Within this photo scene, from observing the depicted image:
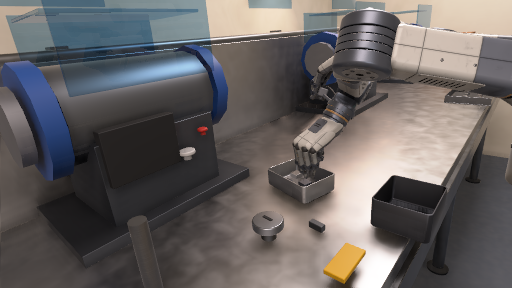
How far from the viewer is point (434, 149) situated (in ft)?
3.40

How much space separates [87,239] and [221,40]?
891mm

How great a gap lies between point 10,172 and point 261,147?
780 mm

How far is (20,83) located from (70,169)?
19.1 centimetres

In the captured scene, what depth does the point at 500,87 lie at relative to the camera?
14.99 inches

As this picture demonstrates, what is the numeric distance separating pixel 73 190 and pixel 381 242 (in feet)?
2.77

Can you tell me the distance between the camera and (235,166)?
3.158 ft

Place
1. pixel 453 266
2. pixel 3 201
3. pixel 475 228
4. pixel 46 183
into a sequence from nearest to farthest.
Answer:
1. pixel 3 201
2. pixel 46 183
3. pixel 453 266
4. pixel 475 228

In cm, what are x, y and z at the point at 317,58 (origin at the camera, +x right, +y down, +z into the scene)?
(30.3, -42.2, 147.1)

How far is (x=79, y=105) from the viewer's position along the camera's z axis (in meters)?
0.61

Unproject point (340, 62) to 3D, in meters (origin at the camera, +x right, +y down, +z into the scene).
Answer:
(0.113, -0.109, 0.398)

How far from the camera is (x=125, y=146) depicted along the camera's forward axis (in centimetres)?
65.5

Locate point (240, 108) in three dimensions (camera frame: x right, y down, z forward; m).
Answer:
(-0.070, -0.160, 1.348)

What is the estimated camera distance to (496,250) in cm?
182.6

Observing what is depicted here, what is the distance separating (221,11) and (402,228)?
2.28 m

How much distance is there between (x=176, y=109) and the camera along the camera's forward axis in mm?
779

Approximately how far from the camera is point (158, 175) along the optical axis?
2.454ft

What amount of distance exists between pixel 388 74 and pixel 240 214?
0.50 metres

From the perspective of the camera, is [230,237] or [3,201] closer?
[230,237]

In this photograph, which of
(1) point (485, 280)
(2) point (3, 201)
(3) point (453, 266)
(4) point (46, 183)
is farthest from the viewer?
(3) point (453, 266)

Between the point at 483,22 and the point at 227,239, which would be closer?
the point at 227,239

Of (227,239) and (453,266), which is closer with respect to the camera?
(227,239)

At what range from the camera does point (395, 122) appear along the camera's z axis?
1.35 meters
